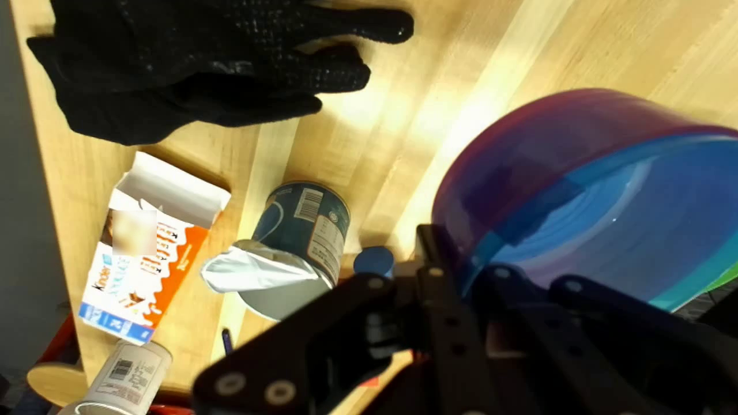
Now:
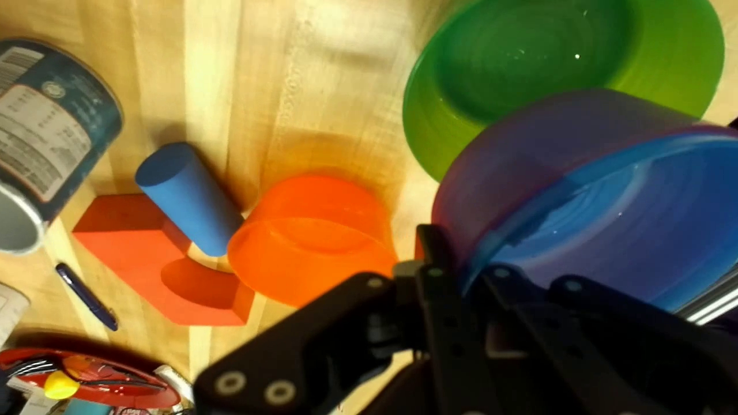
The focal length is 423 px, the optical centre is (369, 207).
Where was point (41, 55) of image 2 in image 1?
[322, 193]
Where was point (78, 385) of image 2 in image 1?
out of view
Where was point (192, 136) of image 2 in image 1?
[391, 242]
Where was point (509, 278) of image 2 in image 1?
on the gripper
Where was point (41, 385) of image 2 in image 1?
out of view
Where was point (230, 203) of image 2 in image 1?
hidden
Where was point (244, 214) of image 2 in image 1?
hidden
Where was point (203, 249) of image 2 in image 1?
hidden
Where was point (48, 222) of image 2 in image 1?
hidden
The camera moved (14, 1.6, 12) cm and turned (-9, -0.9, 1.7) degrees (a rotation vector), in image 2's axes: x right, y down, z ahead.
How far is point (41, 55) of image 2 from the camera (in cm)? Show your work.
In image 1: (322, 193)
Lens distortion: small
With the camera's turn undone = (322, 193) rotated by (9, 0.9, -1.7) degrees = (327, 127)
Disparity in x = 327 − 41 = 286 px
Pixels from centre = 327 − 369 = -42 px
Depth = (focal length × move right − pixels from centre × move ahead) ÷ disparity = (423 × 14 − (-42) × 12) ÷ 286 = (5922 − (-504)) ÷ 286 = 6426 ÷ 286 = 22.5 cm
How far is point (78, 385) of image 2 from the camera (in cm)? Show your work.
In image 1: out of view, so can't triangulate
Estimated depth ≈ 68.7 cm
